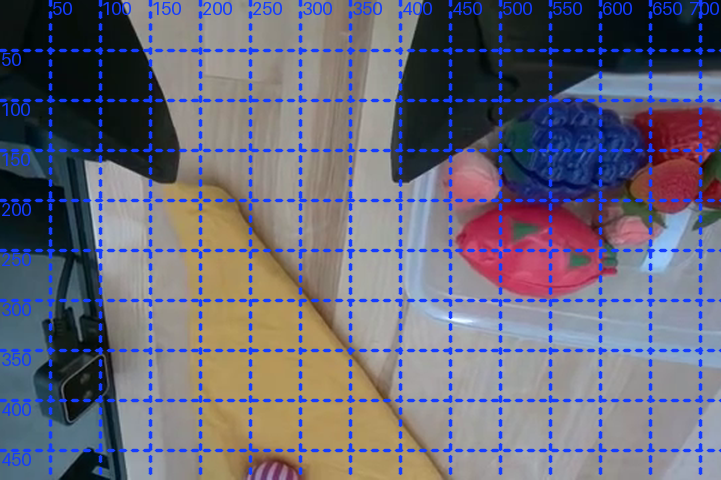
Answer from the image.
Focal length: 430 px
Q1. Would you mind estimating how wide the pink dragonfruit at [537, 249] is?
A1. Approx. 0.045 meters.

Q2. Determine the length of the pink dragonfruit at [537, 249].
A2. Approx. 0.076 meters.

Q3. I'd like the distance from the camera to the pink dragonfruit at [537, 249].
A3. Approx. 0.199 meters.

